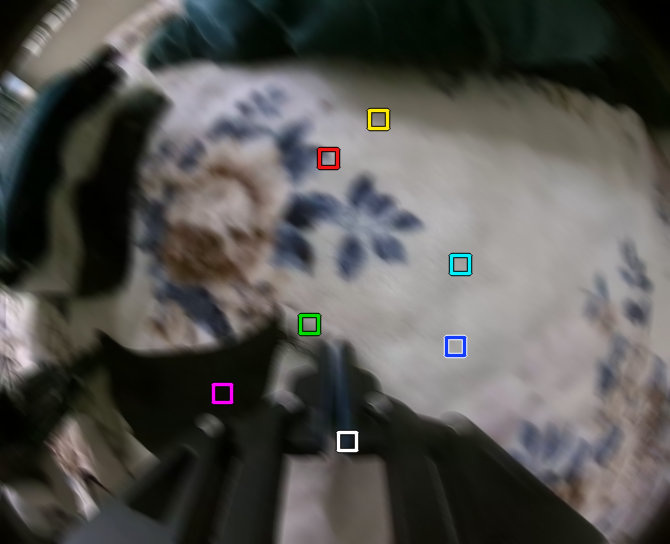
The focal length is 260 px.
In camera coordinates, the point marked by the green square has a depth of 5.4 inches.
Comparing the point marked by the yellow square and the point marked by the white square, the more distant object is the point marked by the yellow square.
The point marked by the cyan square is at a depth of 5.4 inches.
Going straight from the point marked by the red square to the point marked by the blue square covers 5.5 inches.
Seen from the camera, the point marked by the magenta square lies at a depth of 5.5 inches.
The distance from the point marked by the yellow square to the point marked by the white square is 7.3 inches.
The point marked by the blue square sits 5.2 inches from the camera.
